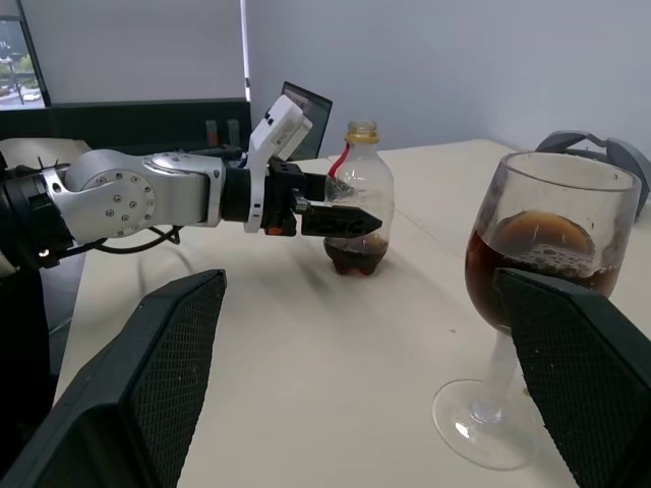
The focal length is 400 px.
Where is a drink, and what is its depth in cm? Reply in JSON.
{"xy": [360, 254], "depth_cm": 37.7}
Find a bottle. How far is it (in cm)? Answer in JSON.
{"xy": [360, 178], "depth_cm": 36.1}
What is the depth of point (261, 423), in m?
0.24
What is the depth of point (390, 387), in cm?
26.9
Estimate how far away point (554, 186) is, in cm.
16.4
